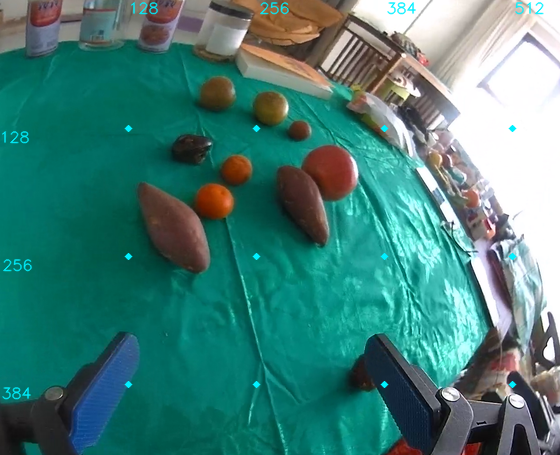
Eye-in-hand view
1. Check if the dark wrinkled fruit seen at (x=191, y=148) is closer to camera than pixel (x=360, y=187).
yes
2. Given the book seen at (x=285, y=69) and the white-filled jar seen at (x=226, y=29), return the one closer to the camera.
the white-filled jar
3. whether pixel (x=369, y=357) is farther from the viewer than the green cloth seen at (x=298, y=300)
no
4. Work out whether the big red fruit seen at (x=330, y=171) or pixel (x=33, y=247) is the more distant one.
the big red fruit seen at (x=330, y=171)
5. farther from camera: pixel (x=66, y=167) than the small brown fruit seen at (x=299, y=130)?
no
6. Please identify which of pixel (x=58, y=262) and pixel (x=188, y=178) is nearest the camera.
pixel (x=58, y=262)
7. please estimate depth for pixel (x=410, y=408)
6.7 cm
